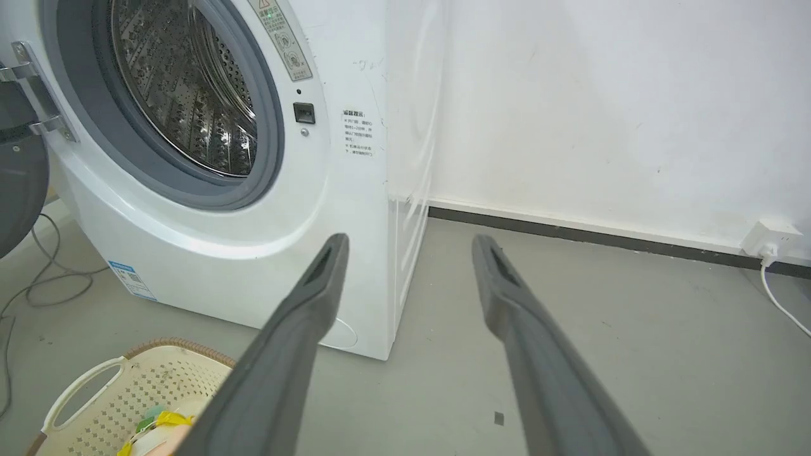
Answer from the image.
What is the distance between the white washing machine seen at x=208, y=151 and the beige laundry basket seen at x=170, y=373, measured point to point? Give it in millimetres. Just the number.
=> 399
